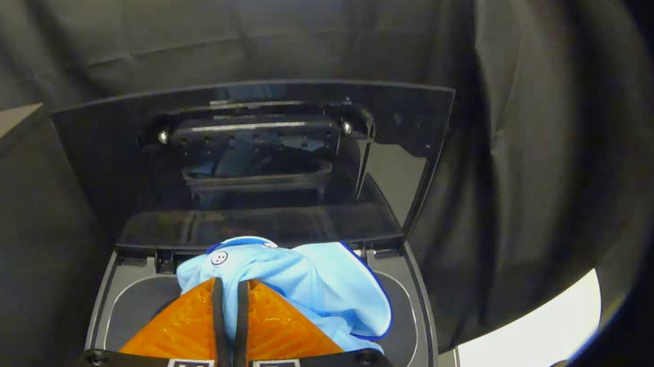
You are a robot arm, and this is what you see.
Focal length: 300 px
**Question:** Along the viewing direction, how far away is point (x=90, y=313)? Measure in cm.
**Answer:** 23.0 centimetres

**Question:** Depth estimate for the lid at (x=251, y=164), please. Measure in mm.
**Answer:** 247 millimetres

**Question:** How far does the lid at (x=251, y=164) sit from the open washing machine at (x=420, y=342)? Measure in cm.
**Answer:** 27.2 centimetres

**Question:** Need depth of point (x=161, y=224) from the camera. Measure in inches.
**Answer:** 11.1 inches

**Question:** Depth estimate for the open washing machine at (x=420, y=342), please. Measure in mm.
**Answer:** 260 millimetres

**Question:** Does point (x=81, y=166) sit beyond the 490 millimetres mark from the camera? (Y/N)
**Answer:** N

